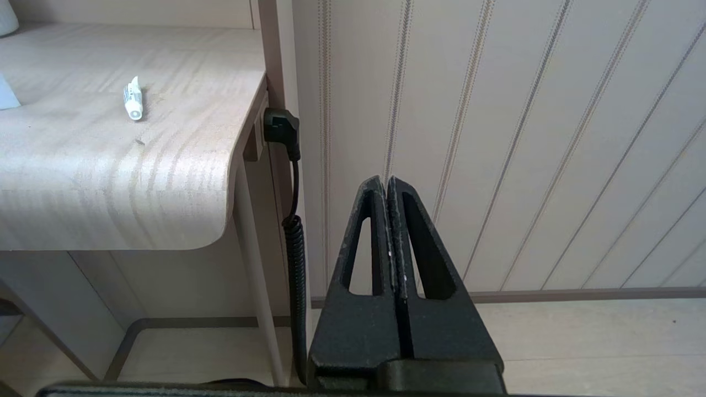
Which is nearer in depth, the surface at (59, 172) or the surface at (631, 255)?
surface at (59, 172)
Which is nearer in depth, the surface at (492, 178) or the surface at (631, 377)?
surface at (492, 178)
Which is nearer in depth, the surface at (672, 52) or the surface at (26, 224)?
surface at (26, 224)
